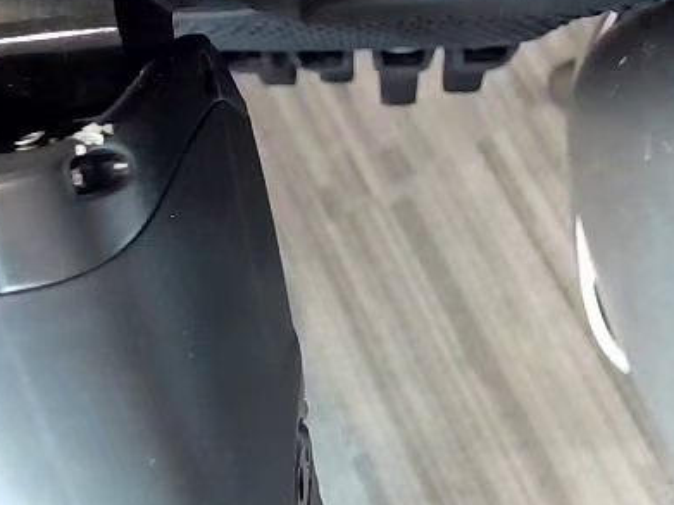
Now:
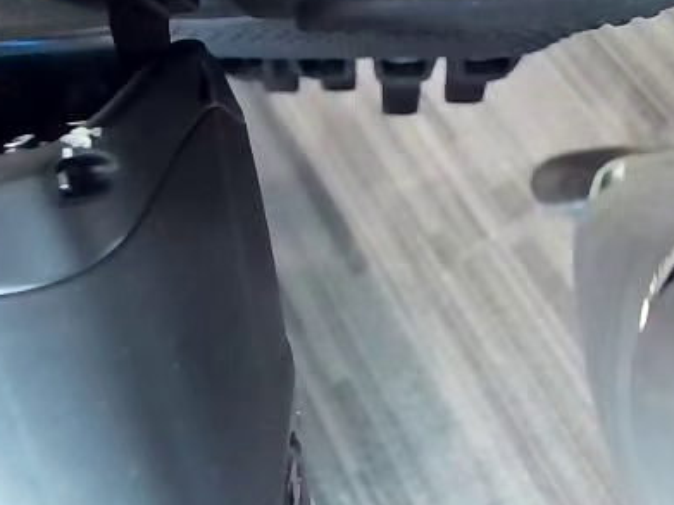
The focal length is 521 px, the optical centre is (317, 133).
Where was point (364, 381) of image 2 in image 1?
hidden
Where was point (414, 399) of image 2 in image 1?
hidden
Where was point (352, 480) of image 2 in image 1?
hidden
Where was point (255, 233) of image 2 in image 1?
on the gripper
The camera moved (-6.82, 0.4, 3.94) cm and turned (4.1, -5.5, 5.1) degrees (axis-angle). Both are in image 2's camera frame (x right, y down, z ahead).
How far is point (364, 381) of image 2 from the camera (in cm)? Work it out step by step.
Match in image 1: hidden, so can't triangulate
Depth by eye: about 69.0 cm
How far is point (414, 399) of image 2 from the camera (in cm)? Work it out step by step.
Match in image 1: hidden, so can't triangulate
Depth by eye: about 66.0 cm
